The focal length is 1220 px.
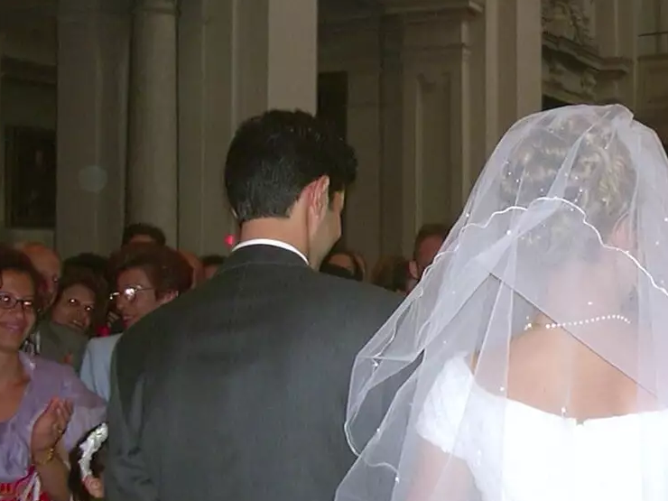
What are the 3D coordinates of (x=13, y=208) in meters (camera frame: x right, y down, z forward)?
(-3.13, -0.41, 12.38)

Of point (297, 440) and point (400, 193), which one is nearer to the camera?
point (297, 440)

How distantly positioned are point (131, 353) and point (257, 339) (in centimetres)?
27

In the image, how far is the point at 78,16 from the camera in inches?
351

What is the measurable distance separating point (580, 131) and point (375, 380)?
1.80 ft

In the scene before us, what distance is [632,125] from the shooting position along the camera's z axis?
206 cm

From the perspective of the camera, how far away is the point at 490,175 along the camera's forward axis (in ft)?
6.95

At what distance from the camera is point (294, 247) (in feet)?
7.56

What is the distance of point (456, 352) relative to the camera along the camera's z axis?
6.68 feet

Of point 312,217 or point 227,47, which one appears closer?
point 312,217

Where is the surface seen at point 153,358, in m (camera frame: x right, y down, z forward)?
(-0.33, 0.20, 2.29)

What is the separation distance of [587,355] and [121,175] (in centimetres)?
713

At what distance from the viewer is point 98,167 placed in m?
8.79

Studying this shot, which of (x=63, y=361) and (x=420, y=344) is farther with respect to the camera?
(x=63, y=361)

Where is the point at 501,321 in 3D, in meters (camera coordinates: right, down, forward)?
(0.28, 0.12, 1.99)

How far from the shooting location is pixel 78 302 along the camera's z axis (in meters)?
5.19

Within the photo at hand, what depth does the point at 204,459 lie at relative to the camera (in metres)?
2.23

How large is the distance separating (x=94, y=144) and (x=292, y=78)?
4.84ft

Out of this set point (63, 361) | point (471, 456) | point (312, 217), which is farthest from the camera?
point (63, 361)

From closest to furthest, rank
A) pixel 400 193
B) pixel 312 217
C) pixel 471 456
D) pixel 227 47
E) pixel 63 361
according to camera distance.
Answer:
pixel 471 456 → pixel 312 217 → pixel 63 361 → pixel 227 47 → pixel 400 193

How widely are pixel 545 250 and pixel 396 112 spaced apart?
10.7 metres

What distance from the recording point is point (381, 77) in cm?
1271

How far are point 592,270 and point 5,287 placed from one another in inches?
74.6
